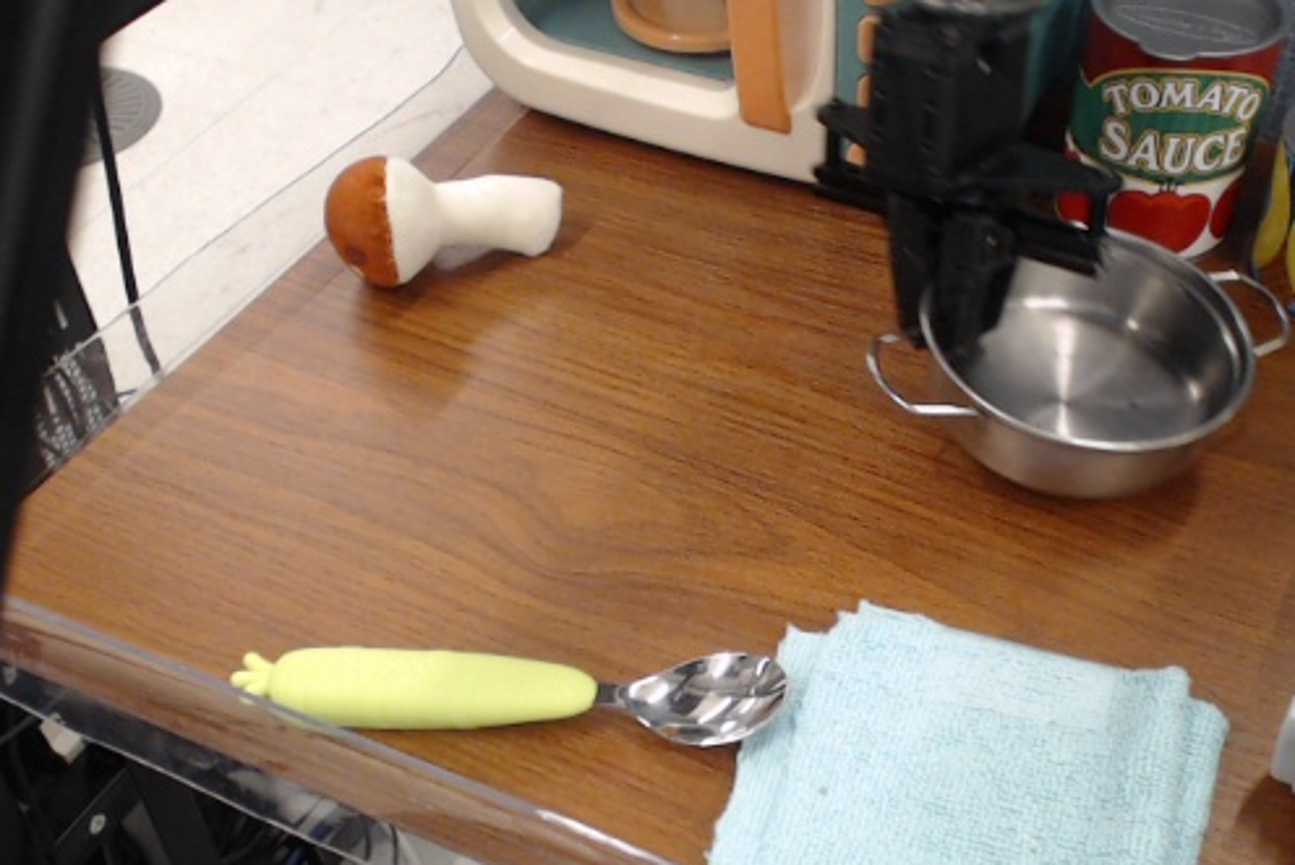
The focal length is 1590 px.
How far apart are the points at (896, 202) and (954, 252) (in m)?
0.024
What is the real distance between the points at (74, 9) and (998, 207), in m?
0.333
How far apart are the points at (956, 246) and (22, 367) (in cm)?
33.6
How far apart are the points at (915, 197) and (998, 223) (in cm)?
2.9
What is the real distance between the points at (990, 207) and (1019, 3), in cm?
5.9
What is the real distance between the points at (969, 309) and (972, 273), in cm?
1.2
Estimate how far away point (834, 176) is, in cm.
50.3
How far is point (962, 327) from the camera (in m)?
0.489
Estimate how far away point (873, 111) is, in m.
0.446
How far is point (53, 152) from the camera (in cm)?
17.1
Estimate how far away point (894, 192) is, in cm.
48.1
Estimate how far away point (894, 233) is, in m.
0.487
